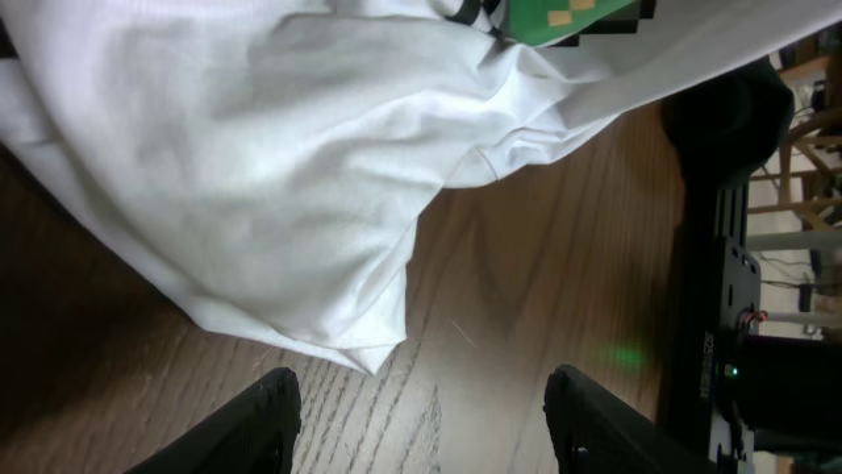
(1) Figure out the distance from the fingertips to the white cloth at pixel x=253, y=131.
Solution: roughly 9.6 cm
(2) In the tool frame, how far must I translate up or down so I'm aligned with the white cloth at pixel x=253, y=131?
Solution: 4.3 cm up
